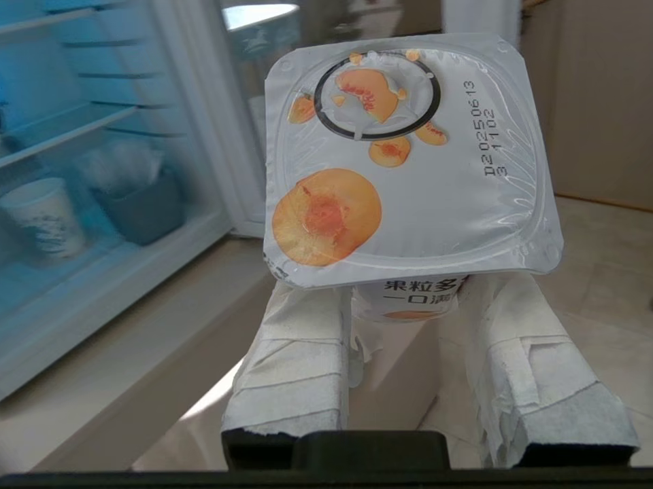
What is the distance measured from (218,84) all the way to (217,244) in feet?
0.818

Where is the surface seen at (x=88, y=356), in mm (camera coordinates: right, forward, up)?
(-273, 531, -130)

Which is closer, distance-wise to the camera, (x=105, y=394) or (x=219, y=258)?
(x=105, y=394)

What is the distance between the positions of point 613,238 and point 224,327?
1654mm

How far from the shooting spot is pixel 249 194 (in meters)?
0.610

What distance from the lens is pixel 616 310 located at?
1388 mm

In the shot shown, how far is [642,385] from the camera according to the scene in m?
1.184

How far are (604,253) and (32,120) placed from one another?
174.4 centimetres

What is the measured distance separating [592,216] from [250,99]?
1.697 meters

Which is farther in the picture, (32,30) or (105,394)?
(32,30)

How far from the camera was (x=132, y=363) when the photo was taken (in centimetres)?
51.3

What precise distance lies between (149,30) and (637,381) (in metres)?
1.436

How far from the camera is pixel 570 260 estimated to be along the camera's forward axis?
1.575 metres

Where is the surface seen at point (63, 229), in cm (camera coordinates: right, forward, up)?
(-34.2, 60.6, 2.0)

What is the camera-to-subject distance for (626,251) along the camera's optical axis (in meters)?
1.583

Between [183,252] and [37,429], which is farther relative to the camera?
[183,252]

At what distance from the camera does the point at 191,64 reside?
20.32 inches

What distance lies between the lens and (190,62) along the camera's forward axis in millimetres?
515

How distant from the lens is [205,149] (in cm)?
59.1

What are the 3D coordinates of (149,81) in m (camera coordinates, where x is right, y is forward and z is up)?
(-0.220, 0.575, 0.205)

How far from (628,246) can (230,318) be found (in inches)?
64.56
